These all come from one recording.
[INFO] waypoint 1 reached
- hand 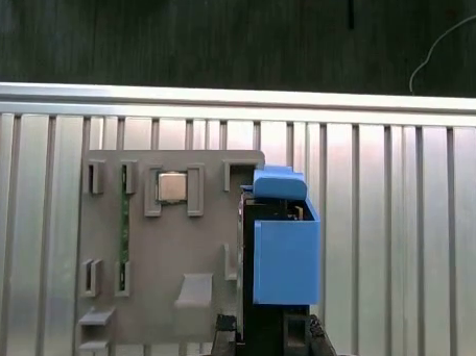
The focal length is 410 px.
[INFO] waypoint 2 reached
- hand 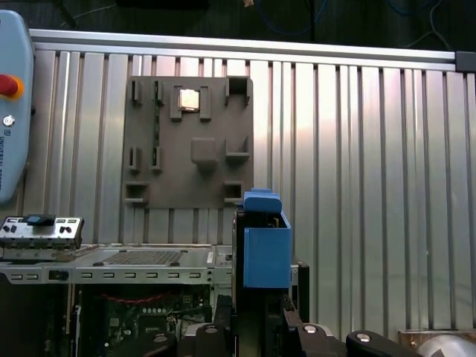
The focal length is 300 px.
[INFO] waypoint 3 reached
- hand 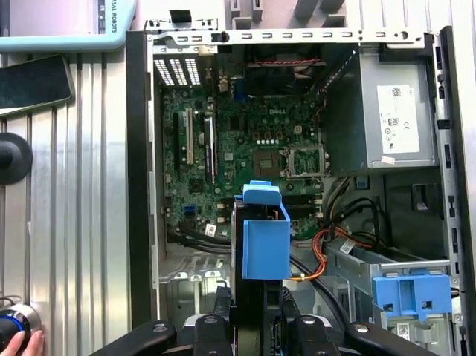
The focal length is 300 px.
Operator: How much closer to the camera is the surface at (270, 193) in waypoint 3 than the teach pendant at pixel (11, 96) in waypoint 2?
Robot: 30.6cm
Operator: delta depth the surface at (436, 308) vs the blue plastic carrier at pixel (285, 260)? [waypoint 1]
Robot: approximately 36.3cm
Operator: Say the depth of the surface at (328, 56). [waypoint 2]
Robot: approximately 51.3cm
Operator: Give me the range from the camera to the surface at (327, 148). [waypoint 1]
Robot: approximately 48.9cm
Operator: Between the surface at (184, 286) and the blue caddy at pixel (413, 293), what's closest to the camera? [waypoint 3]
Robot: the blue caddy at pixel (413, 293)
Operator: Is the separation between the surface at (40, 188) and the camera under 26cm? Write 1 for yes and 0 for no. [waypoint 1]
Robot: 0
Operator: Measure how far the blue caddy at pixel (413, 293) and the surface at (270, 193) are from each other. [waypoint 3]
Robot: approximately 27.6cm
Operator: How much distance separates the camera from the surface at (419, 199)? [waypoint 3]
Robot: approximately 33.0cm
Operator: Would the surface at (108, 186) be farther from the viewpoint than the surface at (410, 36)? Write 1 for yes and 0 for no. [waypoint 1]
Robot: 0
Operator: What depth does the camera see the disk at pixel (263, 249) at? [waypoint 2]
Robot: approximately 12.5cm
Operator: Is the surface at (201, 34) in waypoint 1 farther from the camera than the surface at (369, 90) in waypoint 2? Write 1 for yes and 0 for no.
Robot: 1
